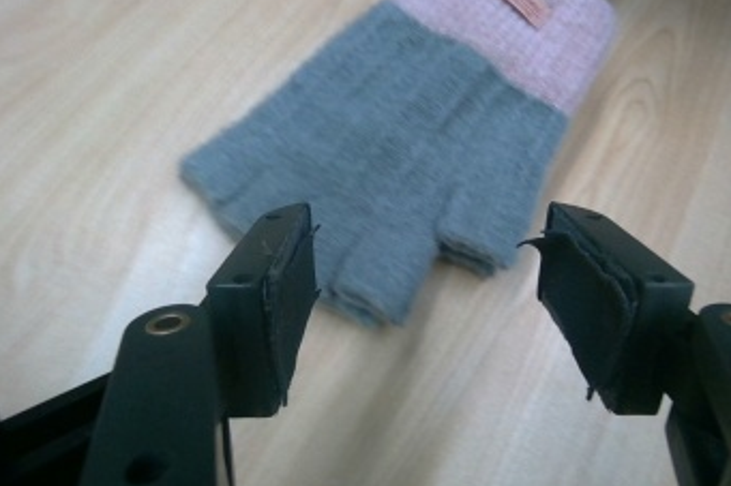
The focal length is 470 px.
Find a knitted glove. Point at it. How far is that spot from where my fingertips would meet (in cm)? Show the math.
Where the fingertips would meet: pixel (419, 228), depth ≈ 10.8 cm
Knitted glove: pixel (404, 135), depth ≈ 17.0 cm
Ahead = object depth - fingertip depth = 17.0 - 10.8 = 6.2 cm
Right of the fingertips ≈ -0.3 cm
Down from the fingertips ≈ -3.6 cm
Total distance = √(ahead² + right² + down²) = √(6.2² + (-0.3)² + (-3.6)²) = 7.2 cm
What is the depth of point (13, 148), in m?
0.173
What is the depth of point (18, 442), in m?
0.063
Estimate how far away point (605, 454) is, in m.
0.150
